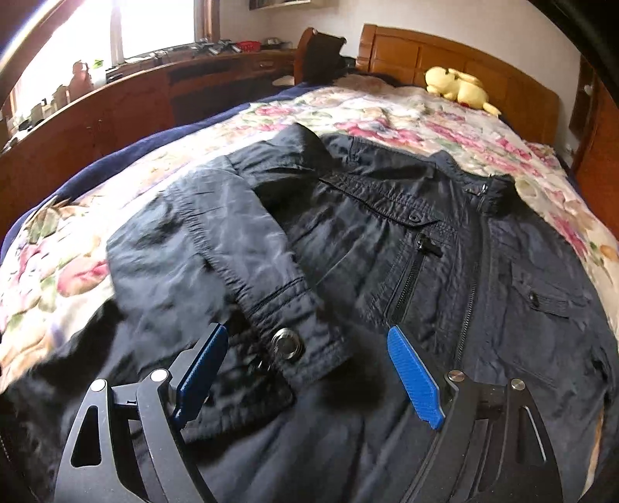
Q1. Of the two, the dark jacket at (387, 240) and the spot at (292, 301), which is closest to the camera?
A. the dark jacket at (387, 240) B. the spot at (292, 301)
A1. B. the spot at (292, 301)

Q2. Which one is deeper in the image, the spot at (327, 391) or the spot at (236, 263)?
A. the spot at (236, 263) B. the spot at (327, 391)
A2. A. the spot at (236, 263)

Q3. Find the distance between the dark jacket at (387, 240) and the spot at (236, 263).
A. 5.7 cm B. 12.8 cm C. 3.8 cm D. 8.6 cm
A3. B. 12.8 cm

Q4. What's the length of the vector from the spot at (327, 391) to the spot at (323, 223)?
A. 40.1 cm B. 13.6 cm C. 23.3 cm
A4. B. 13.6 cm

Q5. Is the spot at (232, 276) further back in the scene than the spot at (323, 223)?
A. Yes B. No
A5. B. No

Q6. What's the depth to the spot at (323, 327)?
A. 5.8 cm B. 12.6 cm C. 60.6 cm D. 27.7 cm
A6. B. 12.6 cm

